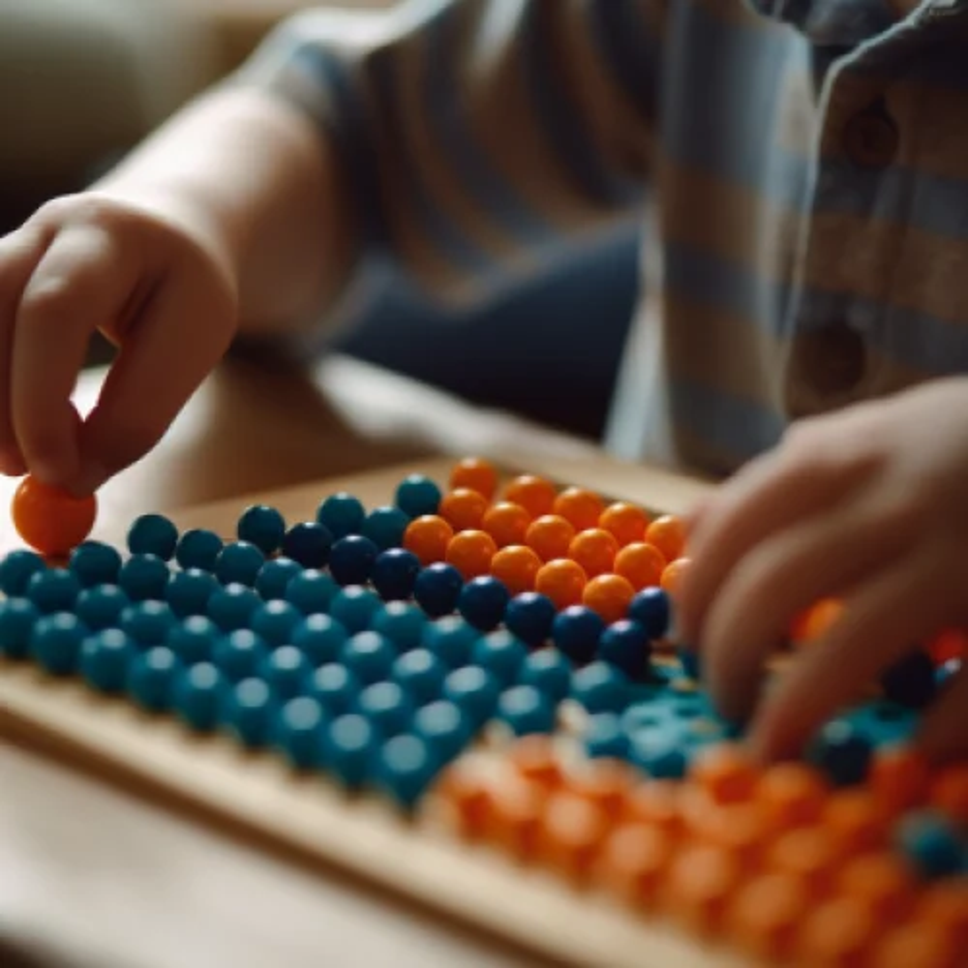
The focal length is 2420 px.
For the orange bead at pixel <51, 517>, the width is 1.5 cm.
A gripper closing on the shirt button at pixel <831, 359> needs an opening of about 1.5 cm.
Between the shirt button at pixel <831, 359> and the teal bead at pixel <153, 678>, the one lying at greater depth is the shirt button.
